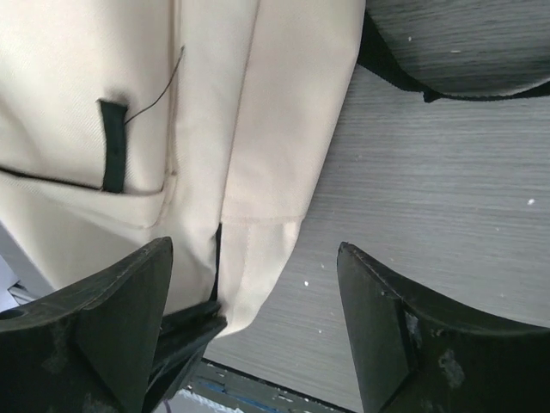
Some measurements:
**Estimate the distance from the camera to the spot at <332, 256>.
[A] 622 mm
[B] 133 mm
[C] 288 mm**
C

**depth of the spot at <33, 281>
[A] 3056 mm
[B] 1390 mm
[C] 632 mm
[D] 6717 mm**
C

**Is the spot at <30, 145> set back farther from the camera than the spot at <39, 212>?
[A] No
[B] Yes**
A

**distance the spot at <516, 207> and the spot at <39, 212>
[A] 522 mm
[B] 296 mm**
B

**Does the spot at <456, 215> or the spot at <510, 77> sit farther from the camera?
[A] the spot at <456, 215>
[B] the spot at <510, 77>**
A

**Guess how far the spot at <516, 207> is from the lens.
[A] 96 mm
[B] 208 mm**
B

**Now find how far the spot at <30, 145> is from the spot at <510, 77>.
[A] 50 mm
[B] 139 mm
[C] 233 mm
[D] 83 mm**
C

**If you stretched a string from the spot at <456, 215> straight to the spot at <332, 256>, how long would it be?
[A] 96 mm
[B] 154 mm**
A

